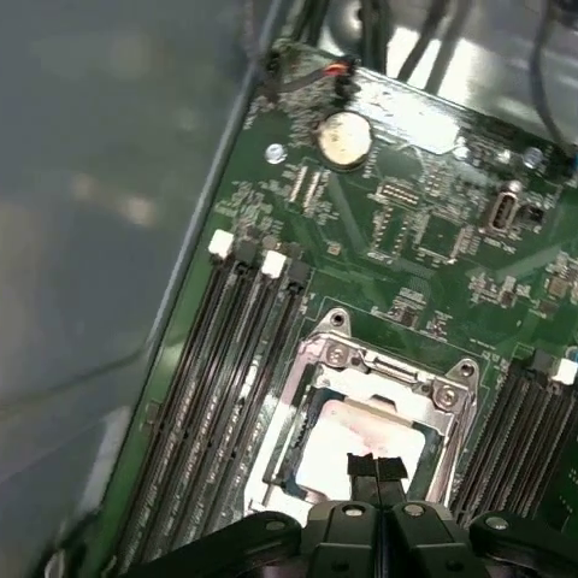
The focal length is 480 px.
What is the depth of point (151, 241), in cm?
15.5
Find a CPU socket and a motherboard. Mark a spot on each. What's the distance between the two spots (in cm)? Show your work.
CPU socket: at (379, 372), depth ≈ 18.9 cm
Motherboard: at (446, 241), depth ≈ 19.1 cm
Gap in the image plane ≈ 5.9 cm
Depth gap = 19.1 - 18.9 = 0.2 cm
Straight-line distance = √(gap in the image plane² + depth gap²) = √(5.9² + 0.2²) = 5.9 cm
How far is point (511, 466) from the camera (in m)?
0.193
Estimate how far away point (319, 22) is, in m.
0.201
